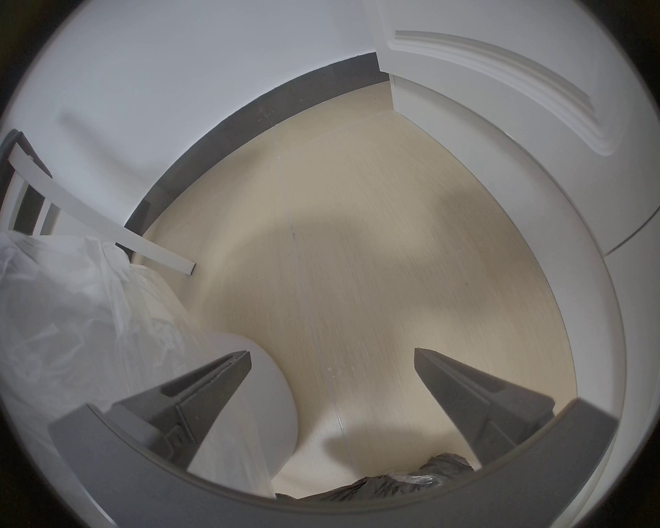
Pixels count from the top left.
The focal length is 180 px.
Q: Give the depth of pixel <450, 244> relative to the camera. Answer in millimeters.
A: 168 millimeters
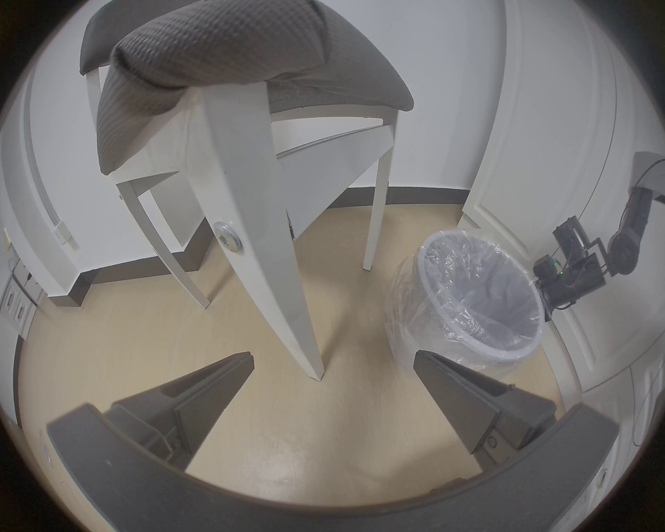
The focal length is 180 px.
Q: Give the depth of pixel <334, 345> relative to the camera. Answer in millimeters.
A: 385 millimeters
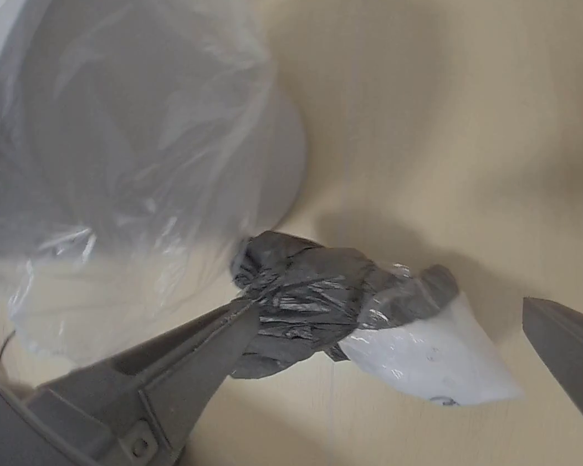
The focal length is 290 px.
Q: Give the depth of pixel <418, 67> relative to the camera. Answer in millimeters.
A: 219 millimeters
